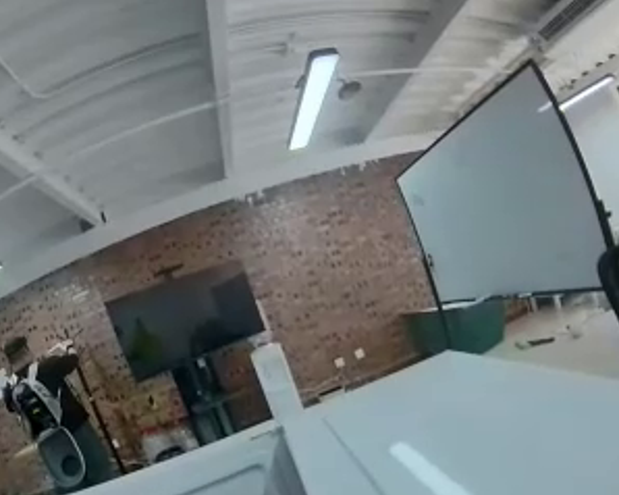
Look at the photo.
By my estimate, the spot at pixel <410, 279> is 3.66 m from the camera.
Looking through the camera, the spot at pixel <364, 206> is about 3.77 m away.
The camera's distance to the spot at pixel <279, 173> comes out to 3.66 m.
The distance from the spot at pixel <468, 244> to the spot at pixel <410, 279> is 2.04 m.
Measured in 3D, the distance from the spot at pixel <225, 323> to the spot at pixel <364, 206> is 2.14 m.
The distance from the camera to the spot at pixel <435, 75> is 3.37 m.
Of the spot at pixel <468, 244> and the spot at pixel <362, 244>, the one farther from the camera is the spot at pixel <362, 244>.
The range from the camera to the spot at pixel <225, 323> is 2.51 m.
